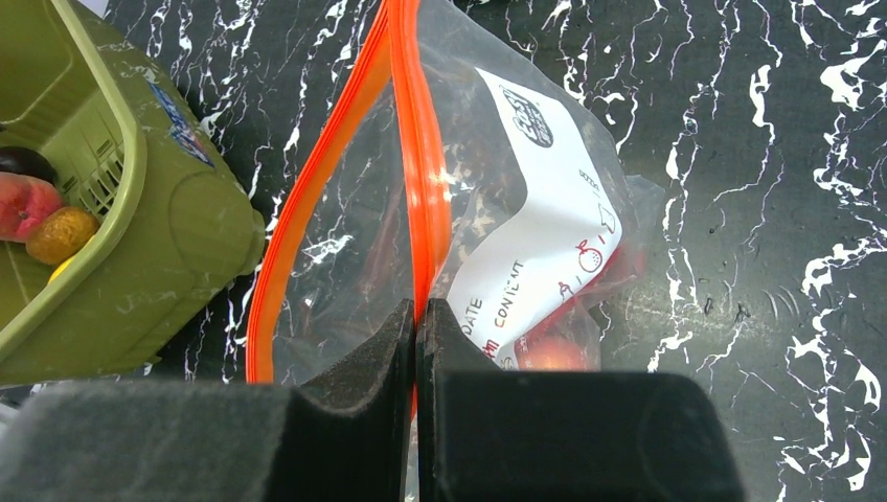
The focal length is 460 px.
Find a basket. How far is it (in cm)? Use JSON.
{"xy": [93, 107], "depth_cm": 55.9}
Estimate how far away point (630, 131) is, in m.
0.374
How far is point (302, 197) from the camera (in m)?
0.172
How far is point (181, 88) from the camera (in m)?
0.555
